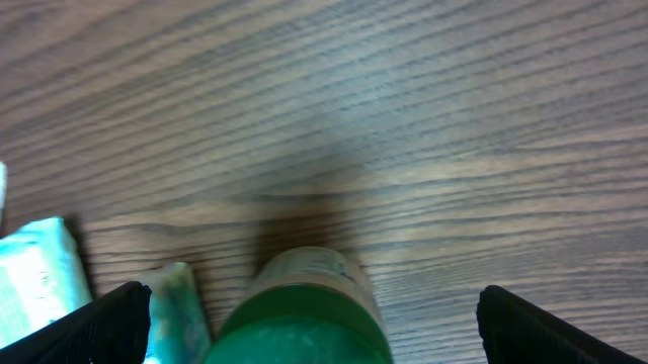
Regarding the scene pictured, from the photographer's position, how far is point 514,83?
0.172 meters

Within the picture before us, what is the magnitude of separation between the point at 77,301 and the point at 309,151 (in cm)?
14.1

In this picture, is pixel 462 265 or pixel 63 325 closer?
pixel 63 325

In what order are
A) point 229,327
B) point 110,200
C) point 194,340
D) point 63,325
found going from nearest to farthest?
point 63,325
point 229,327
point 194,340
point 110,200

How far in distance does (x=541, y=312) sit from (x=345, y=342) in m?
0.051

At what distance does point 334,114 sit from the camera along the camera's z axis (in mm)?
175

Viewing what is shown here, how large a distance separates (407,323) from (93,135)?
200mm

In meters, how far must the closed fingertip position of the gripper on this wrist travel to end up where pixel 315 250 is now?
0.073

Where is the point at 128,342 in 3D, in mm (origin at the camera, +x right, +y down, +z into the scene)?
(-49, 41, 82)

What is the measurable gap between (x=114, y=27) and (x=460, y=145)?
19.6 centimetres

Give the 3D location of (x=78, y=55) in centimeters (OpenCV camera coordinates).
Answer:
(-13.3, -6.9, 17.8)

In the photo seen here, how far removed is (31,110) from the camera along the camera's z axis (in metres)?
0.180

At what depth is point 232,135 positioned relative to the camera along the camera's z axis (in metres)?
0.177

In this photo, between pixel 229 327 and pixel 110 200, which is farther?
pixel 110 200

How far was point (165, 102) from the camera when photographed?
0.582 ft

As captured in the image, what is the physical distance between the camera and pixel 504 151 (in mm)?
173

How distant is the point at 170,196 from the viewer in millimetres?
179

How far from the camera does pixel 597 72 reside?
0.558ft

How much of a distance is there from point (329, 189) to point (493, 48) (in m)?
0.114

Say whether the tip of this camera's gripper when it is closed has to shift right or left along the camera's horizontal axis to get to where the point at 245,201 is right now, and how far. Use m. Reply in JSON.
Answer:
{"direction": "left", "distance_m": 0.041}

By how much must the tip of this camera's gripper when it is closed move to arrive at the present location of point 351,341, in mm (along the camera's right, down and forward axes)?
(9, 12, 1)

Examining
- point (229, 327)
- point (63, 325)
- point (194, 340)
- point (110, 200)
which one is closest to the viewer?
point (63, 325)

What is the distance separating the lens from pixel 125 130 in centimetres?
17.9

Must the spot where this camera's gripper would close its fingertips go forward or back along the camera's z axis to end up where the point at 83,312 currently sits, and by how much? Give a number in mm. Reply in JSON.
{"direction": "back", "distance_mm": 25}

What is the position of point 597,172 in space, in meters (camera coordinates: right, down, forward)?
(0.147, -0.004, 0.172)

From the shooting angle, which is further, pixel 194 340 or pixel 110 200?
pixel 110 200
